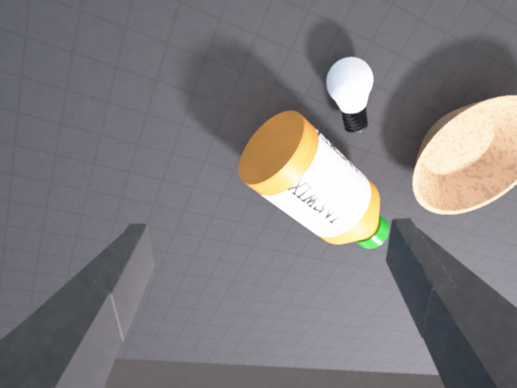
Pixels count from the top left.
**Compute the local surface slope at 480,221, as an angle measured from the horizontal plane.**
0°

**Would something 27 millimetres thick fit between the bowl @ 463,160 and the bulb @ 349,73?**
yes

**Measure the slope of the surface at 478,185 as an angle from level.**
54°

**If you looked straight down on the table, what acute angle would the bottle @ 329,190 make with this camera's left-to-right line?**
46°

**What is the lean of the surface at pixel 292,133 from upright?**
0°

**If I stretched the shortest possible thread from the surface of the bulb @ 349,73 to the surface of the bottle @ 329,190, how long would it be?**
14 millimetres

